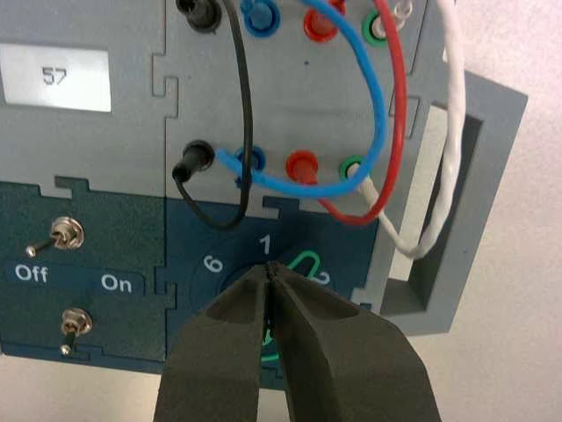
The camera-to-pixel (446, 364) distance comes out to 32 cm.
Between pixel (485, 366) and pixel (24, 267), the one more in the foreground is pixel (24, 267).
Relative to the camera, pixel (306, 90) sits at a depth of 16 cm.
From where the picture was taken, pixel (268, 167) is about 17 cm away.
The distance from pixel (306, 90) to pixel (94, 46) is 9 cm.
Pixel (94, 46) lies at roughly 15 cm from the camera.
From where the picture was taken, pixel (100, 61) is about 15 cm away.
